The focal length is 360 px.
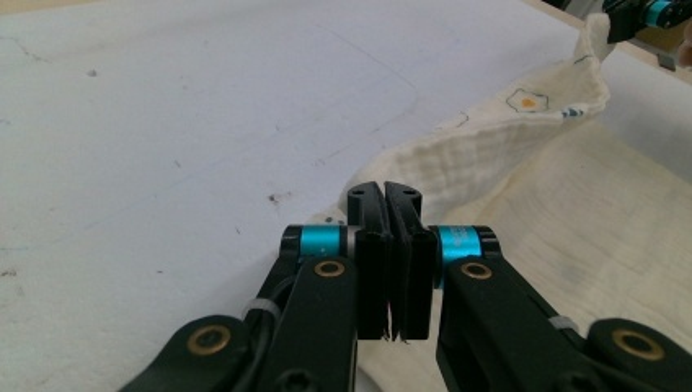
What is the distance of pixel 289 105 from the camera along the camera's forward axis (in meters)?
0.251

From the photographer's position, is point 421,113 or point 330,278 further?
point 421,113

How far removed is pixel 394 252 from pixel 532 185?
200mm

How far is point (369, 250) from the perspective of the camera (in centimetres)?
8.2

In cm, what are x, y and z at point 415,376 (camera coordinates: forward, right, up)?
(15.1, 3.0, -7.7)

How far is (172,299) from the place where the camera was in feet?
0.496

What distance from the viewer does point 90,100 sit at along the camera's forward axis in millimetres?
216

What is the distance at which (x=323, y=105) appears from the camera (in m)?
0.258

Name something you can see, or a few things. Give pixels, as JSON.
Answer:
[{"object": "cloth", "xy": [523, 164]}]

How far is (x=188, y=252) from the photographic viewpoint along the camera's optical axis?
0.166 m

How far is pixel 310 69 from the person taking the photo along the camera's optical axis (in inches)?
11.22

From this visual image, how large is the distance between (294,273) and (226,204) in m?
0.117

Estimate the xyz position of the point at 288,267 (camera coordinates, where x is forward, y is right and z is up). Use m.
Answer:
(0.083, -0.014, -0.017)

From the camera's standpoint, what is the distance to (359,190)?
114 millimetres

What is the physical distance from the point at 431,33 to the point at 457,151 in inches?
9.74

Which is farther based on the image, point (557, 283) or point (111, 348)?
point (557, 283)

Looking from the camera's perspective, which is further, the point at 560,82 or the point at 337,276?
the point at 560,82

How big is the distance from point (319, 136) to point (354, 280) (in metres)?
0.177
